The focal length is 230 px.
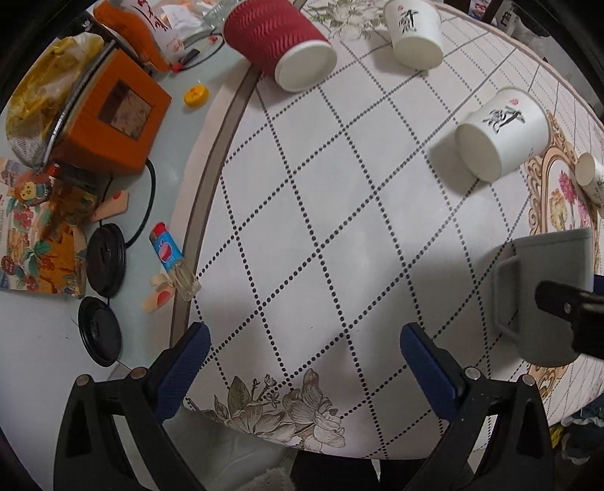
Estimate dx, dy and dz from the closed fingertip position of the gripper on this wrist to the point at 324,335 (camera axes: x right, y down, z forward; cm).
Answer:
(1.5, 2.4, 3.2)

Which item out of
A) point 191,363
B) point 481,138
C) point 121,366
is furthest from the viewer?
point 121,366

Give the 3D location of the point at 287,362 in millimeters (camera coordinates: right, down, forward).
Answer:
(-13, 82, 165)

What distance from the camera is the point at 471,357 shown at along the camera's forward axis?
14.2 cm

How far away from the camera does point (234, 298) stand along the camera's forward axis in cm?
17.5

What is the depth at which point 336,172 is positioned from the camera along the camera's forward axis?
170mm

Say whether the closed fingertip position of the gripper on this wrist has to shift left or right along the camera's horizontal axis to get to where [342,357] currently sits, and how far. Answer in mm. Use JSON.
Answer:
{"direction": "right", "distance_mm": 29}

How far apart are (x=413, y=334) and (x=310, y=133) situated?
16.7 cm

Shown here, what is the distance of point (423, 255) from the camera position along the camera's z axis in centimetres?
15.6

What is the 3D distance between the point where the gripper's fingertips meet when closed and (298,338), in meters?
0.04

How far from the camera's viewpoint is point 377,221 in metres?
0.16

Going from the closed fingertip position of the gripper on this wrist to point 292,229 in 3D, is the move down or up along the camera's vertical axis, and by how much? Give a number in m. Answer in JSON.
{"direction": "up", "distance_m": 0.054}

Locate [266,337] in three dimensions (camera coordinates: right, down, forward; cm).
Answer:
(-2.9, 6.3, 16.9)

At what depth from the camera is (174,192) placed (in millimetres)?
197

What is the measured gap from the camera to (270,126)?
18.2cm

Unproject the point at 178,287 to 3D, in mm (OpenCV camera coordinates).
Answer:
(-110, 28, 181)

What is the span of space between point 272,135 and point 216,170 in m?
0.06

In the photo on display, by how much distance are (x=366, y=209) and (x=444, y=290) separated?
86 mm

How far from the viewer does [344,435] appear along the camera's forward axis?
0.500 ft

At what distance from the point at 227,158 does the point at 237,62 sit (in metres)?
0.15

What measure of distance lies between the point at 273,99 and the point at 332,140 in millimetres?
76

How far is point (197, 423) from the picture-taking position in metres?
0.18

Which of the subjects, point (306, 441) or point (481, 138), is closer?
point (481, 138)

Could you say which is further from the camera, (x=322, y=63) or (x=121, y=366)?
(x=121, y=366)

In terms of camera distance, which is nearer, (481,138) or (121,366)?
(481,138)

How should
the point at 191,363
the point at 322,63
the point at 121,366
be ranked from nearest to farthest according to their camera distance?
1. the point at 191,363
2. the point at 322,63
3. the point at 121,366

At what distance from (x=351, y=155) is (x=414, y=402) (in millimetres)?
208
